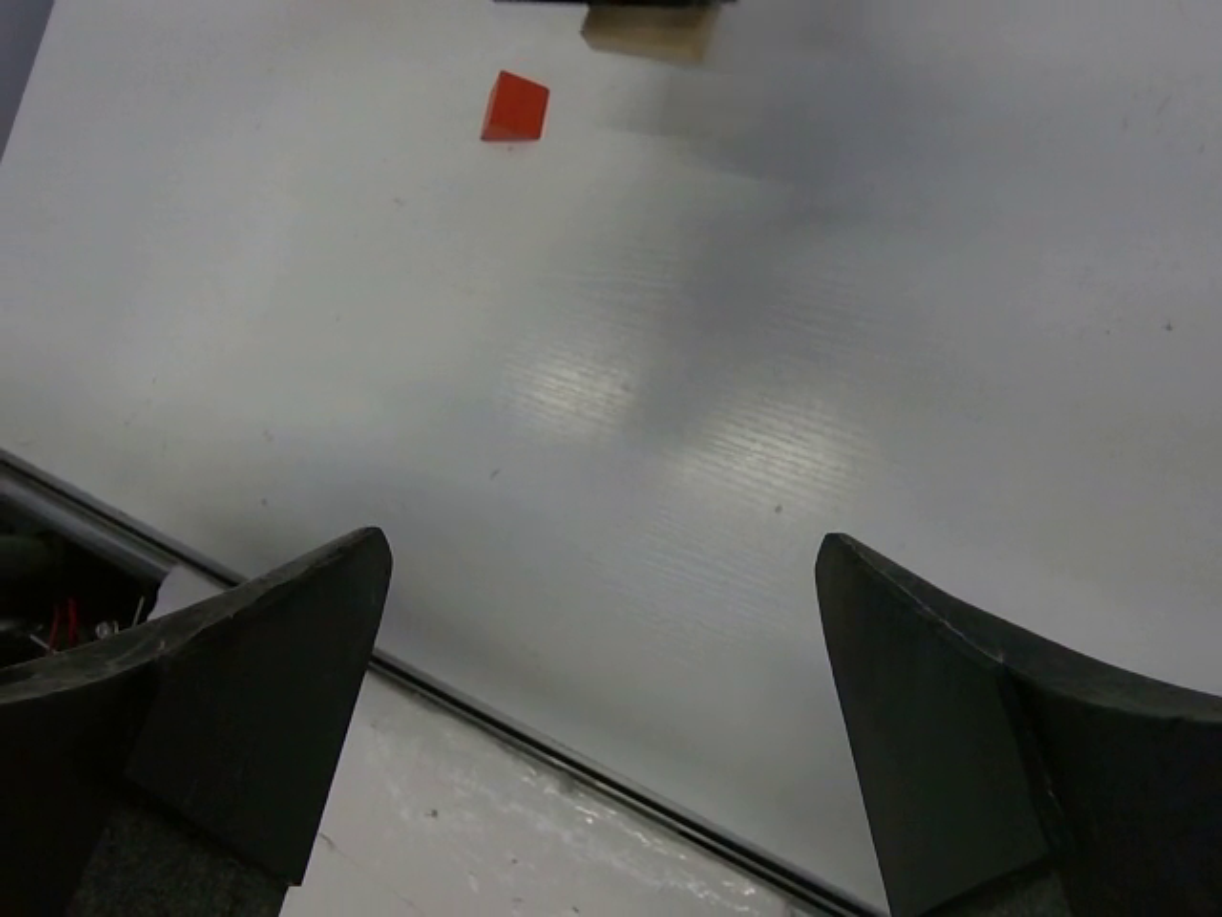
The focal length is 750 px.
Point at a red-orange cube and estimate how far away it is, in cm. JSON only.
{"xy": [520, 100], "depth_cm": 40.0}
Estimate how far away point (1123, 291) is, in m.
0.28
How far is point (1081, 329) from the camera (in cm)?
28.8
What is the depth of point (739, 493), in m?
0.33
